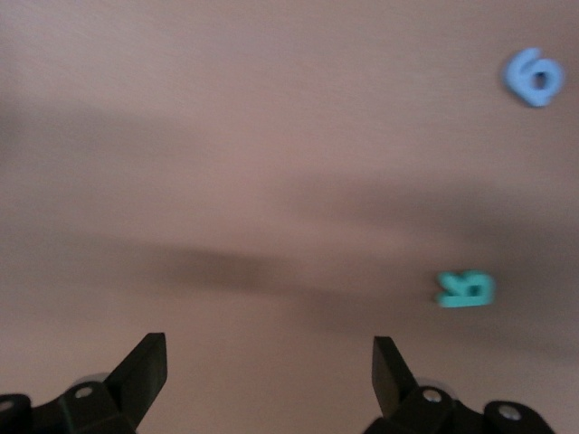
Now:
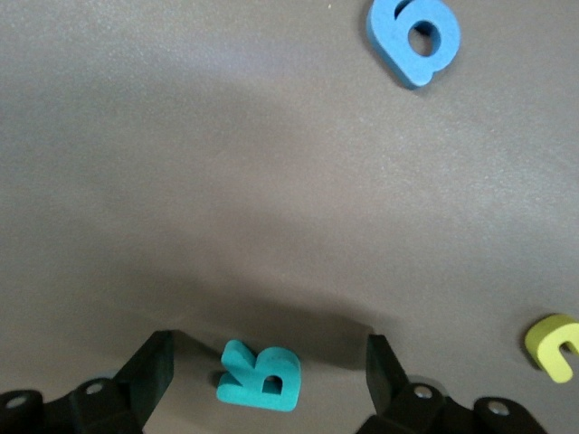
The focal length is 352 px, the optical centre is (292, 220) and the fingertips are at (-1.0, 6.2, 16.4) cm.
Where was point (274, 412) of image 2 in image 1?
[479, 307]
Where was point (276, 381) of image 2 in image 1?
[476, 288]
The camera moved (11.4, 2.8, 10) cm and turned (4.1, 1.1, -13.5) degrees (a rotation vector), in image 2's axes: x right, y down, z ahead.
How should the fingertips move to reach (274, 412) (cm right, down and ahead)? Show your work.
Same point in image 1: (479, 307)
Lens distortion: small
With the camera's turn undone = (479, 307) rotated by (-4.1, -1.1, 13.5) degrees = (446, 375)
Disparity in x = 446 - 274 = 172 px
Pixels from centre = 446 - 292 = 154 px
Depth = (focal length × move right - pixels from centre × move ahead) / disparity = (352 × 11.4 - 154 × 10) / 172 = (4012.8 - 1540) / 172 = 2472.8 / 172 = 14.4 cm
Right of the camera = (x - centre x) × depth / focal length = (274 - 292) × 14.4 / 352 = -0.7 cm
Down from the camera = (y - centre y) × depth / focal length = (412 - 220) × 14.4 / 352 = 7.9 cm
From the fingertips = (right, down, depth) - fingertips = (-0.7, 7.9, 14.4) - (-1.0, 6.2, 16.4) = (0.3, 1.7, -2.0) cm
Would closing now pinch that exact spot? maybe
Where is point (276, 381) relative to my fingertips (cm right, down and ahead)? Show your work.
Same point in image 1: (476, 288)
Lens distortion: small
With the camera's turn undone = (476, 288) rotated by (-4.1, -1.1, 13.5) degrees = (447, 355)
Disparity in x = 447 - 276 = 171 px
Pixels from centre = 447 - 292 = 155 px
Depth = (focal length × move right - pixels from centre × move ahead) / disparity = (352 × 11.4 - 155 × 10) / 171 = (4012.8 - 1550) / 171 = 2462.8 / 171 = 14.4 cm
Right of the camera = (x - centre x) × depth / focal length = (276 - 292) × 14.4 / 352 = -0.7 cm
Down from the camera = (y - centre y) × depth / focal length = (381 - 220) × 14.4 / 352 = 6.6 cm
From the fingertips = (right, down, depth) - fingertips = (-0.7, 6.6, 14.4) - (-1.0, 6.2, 16.4) = (0.3, 0.4, -2.0) cm
Would closing now pinch that exact spot? yes
